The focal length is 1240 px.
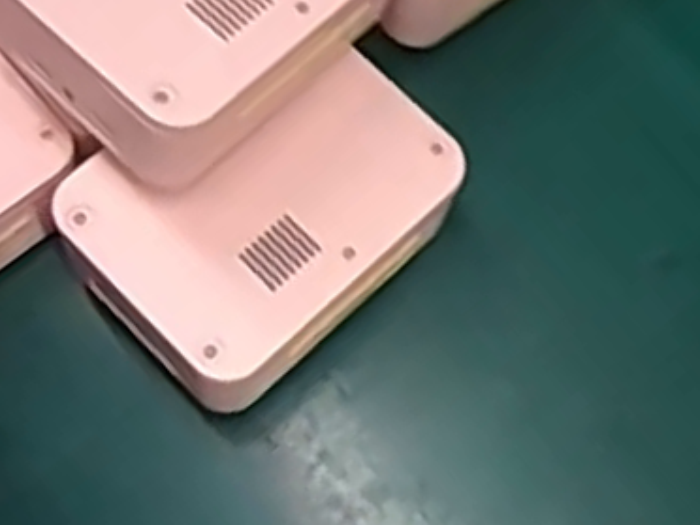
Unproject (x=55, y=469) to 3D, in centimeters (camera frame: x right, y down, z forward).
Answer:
(-11.5, 8.0, 47.9)

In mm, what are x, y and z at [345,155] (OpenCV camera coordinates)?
(-2, -39, 446)

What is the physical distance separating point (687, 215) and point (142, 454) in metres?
0.237

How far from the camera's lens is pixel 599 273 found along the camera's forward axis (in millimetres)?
495

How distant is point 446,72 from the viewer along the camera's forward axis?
19.56 inches

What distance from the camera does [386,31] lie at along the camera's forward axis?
0.484 metres

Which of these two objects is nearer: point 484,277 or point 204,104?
point 204,104

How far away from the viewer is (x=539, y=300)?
49.2 centimetres

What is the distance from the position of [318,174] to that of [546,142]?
0.109 meters

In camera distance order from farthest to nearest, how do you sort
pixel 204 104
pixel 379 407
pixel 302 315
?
1. pixel 379 407
2. pixel 302 315
3. pixel 204 104

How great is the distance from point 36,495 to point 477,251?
0.197m

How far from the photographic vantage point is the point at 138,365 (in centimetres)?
47.4

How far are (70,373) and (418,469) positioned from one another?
0.139 meters

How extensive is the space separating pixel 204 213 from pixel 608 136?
6.87 inches

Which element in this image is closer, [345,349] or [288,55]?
[288,55]

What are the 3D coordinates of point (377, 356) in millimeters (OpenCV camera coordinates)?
(10, 36, 475)

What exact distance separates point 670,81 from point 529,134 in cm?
6.4

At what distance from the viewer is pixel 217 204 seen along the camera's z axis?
0.439 m

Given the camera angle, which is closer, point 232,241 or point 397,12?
point 232,241

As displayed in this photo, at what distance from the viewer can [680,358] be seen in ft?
1.598

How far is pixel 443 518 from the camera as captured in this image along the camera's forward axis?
45.9 cm

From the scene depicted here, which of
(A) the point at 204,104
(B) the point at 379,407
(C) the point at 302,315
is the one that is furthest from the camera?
(B) the point at 379,407

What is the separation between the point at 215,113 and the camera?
38.9 centimetres
